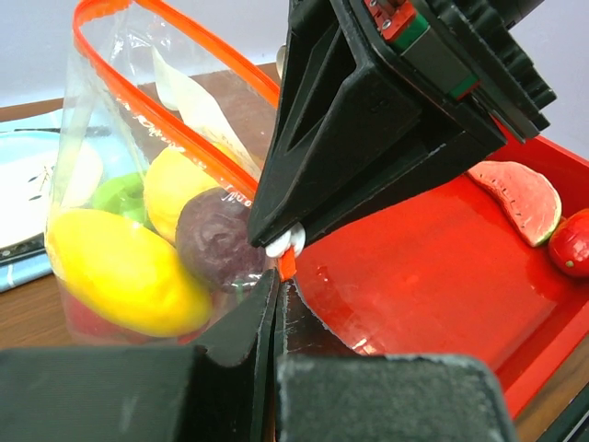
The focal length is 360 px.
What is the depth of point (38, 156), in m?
0.443
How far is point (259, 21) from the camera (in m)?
0.679
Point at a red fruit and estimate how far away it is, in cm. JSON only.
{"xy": [569, 241], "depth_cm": 39.1}
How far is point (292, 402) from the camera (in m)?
0.033
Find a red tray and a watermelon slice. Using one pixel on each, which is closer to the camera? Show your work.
Red tray: pixel (434, 273), depth ≈ 38.7 cm
Watermelon slice: pixel (528, 198), depth ≈ 45.2 cm
Compare the depths: 38.7 < 45.2
Closer: red tray
